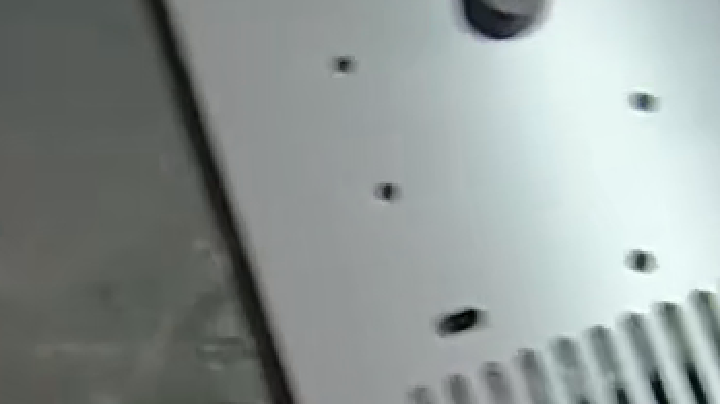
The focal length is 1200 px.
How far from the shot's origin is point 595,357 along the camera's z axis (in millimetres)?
319

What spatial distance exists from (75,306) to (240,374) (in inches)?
1.91

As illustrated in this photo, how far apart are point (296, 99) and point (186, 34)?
3.5 centimetres

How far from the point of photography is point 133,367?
322mm

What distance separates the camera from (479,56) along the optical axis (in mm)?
327

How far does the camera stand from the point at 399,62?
1.068 ft

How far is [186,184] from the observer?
12.94 inches

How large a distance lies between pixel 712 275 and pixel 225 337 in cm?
13.1

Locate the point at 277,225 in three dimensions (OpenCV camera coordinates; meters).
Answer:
(-0.022, 0.006, 0.317)

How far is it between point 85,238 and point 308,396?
0.248ft

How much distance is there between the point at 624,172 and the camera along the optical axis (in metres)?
0.330

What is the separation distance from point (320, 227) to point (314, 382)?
4.0cm

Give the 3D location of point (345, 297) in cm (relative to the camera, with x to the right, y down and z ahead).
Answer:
(-0.4, 2.5, 31.7)

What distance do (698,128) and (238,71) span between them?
0.126 metres

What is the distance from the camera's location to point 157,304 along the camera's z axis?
1.065 ft

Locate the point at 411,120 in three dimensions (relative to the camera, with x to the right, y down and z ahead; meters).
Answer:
(0.014, -0.022, 0.324)

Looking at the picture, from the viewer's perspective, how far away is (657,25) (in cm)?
33.6

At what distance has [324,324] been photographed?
12.40 inches
